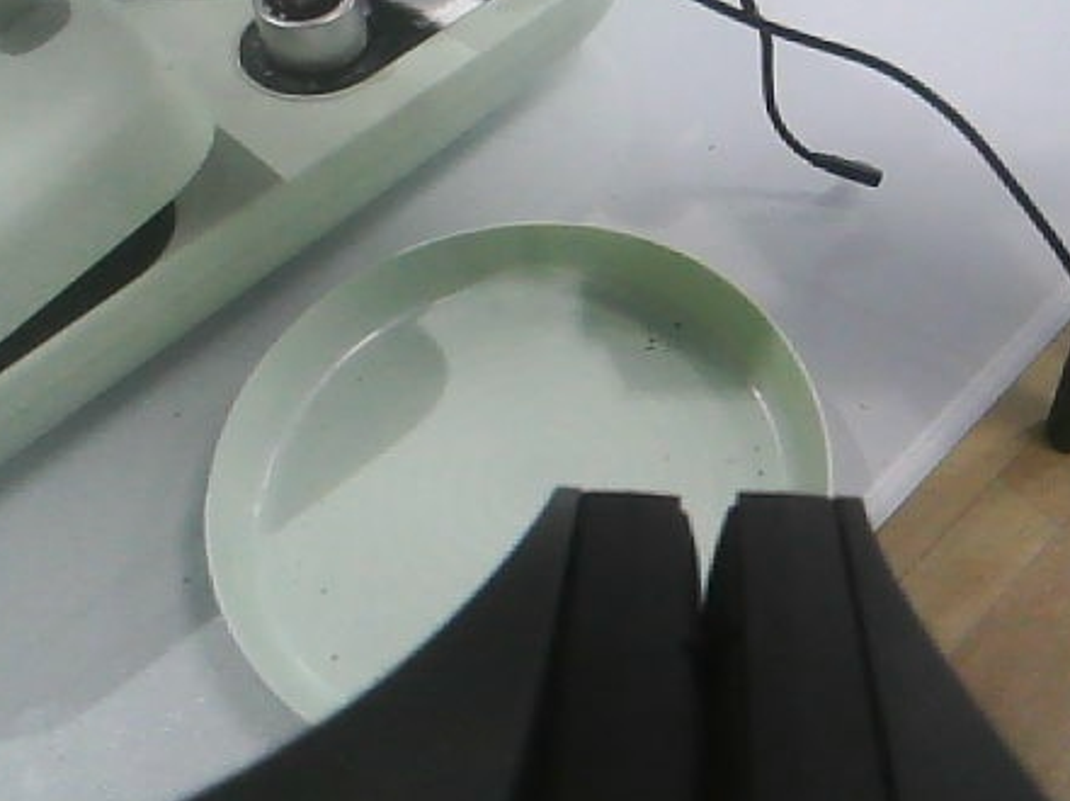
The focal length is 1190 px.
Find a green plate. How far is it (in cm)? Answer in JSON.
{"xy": [510, 362], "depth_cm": 39.9}
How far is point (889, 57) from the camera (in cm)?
50.0
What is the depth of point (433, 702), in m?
0.08
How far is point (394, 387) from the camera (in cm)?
39.1
